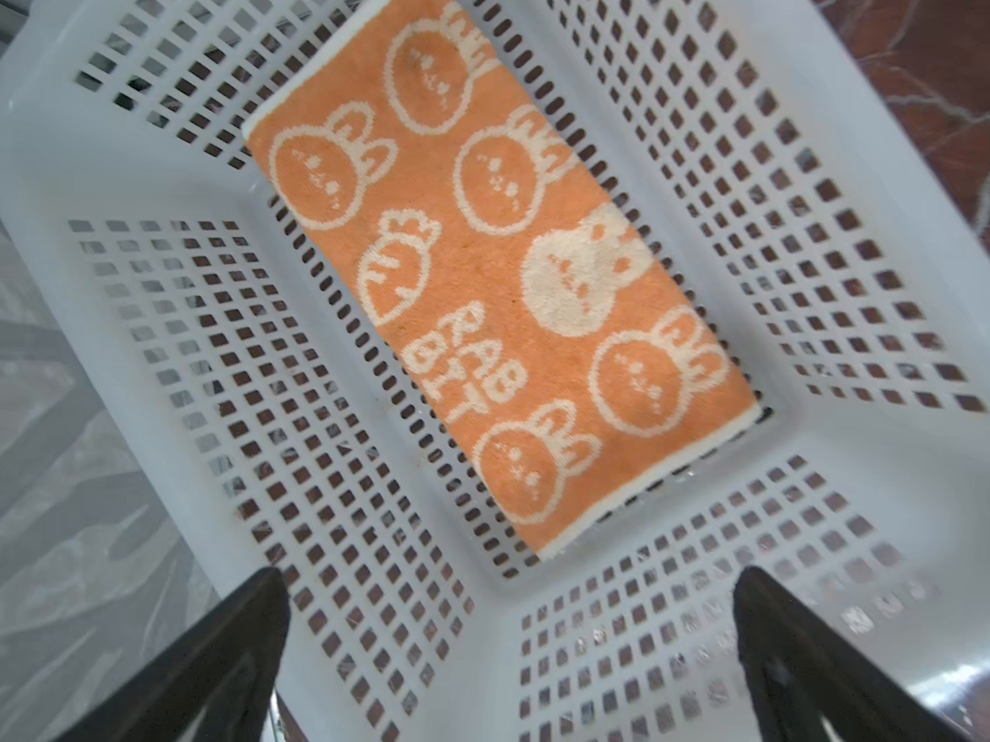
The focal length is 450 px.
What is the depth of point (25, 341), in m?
0.270
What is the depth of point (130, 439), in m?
0.185
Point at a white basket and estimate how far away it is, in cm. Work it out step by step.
Location: (927, 488)
Edges: (181, 529), (879, 100)
Size in the image = √((879 - 181)² + (529 - 100)²) = 819 px
Real size ≈ 27.0 cm
Depth = focal length × real size / size in the image = 450 × 27.0 / 819 = 14.8 cm
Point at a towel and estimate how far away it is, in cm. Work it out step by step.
Location: (577, 379)
Edges: (332, 38), (651, 483)
Size in the image = √((651 - 332)² + (483 - 38)²) = 548 px
Real size ≈ 26.7 cm
Depth = focal length × real size / size in the image = 450 × 26.7 / 548 = 21.9 cm
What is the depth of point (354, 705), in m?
0.183
